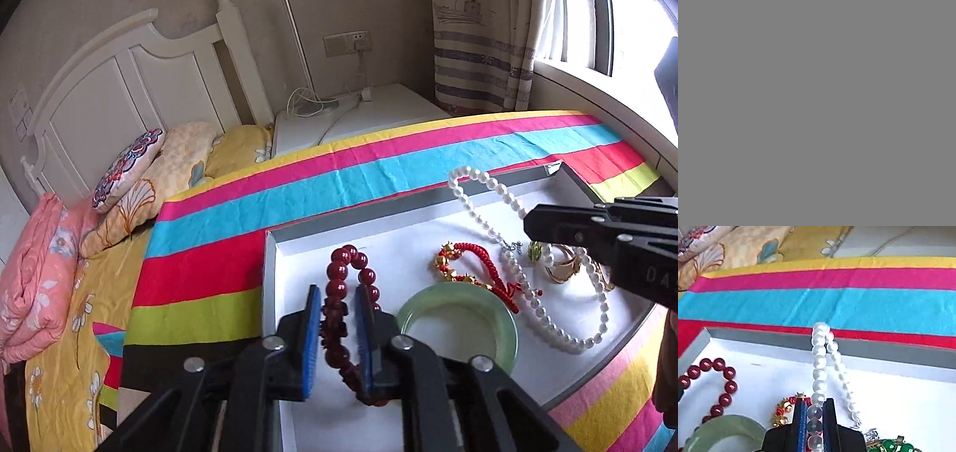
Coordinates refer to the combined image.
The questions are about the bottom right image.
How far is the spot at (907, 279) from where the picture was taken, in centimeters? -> 27.4 cm
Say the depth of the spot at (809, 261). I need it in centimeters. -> 37.0 cm
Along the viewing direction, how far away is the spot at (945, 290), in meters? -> 0.243 m
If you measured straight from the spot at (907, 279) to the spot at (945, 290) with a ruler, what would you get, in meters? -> 0.046 m
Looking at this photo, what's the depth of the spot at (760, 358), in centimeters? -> 24.6 cm
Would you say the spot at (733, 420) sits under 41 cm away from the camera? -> Yes
